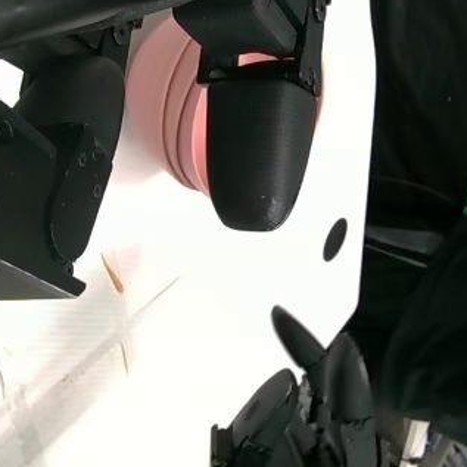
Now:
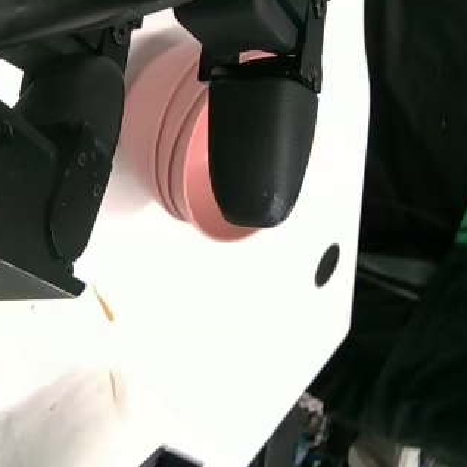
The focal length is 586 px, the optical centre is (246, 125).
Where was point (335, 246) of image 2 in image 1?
[342, 221]
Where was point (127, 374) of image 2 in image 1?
[138, 347]
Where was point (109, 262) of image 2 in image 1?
[119, 234]
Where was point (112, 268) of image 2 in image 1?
[122, 239]
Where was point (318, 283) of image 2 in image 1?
[327, 257]
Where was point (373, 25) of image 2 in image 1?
[377, 0]
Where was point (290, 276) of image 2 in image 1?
[298, 250]
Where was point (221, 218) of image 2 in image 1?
hidden
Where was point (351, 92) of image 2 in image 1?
[356, 64]
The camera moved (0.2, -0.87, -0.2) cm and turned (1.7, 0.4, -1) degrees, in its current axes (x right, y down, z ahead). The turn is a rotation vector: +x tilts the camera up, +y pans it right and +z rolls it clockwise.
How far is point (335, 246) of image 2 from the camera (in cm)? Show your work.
Match in image 1: (342, 221)
Lens distortion: small
Corrected for the turn = (342, 221) rotated by (-1.7, -0.4, 1) degrees = (336, 240)
Disparity in y = 240 - 246 = -6 px, too small to triangulate
Estimated depth ≈ 72.4 cm
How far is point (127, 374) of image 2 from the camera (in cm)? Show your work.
Match in image 1: (138, 347)
Lens distortion: small
Corrected for the turn = (138, 347) rotated by (-1.7, -0.4, 1) degrees = (128, 365)
Disparity in y = 365 - 374 = -9 px, too small to triangulate
Estimated depth ≈ 45.6 cm
